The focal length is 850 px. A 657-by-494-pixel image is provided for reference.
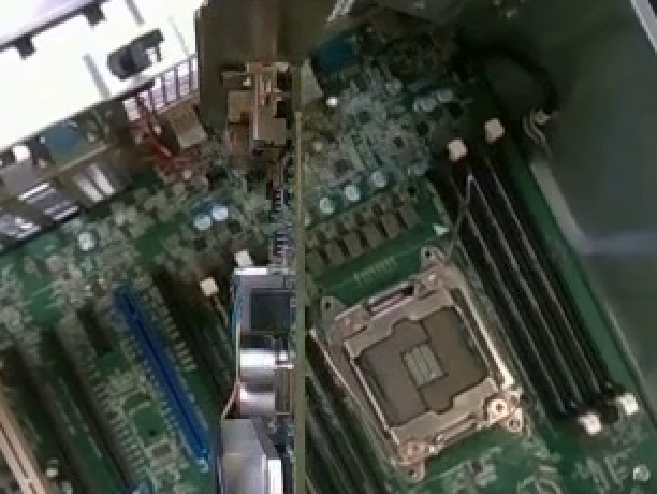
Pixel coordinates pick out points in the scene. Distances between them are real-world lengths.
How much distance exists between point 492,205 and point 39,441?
25.0 centimetres

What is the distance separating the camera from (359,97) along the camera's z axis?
429mm

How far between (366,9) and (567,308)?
6.84 inches

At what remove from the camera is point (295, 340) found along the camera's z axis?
6.20 inches

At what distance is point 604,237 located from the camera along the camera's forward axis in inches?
16.30

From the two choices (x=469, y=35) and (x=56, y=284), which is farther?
(x=469, y=35)

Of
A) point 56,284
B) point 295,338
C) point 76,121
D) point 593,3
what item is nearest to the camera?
point 295,338

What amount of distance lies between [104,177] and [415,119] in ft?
0.531

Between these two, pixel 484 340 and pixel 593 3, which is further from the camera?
pixel 484 340

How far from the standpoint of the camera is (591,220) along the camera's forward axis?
1.376 ft

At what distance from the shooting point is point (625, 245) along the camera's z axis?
0.396 meters

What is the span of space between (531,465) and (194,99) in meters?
0.242

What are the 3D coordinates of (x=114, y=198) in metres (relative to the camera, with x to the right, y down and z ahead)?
(-0.104, -0.024, 0.408)

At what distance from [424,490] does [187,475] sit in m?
0.117

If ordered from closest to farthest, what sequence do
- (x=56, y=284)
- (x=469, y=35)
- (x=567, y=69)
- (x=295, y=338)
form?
(x=295, y=338), (x=567, y=69), (x=56, y=284), (x=469, y=35)

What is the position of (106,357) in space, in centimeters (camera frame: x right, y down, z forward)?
(-10.8, 5.4, 40.2)

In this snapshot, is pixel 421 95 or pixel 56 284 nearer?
pixel 56 284

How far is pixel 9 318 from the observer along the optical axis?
39.5 cm

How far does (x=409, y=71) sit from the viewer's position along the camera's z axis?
43.5 cm

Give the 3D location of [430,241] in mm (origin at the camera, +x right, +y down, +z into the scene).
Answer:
(49, -2, 430)

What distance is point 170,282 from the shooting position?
406 millimetres

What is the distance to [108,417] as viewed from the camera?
0.400m

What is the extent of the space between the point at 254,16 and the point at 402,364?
294 millimetres
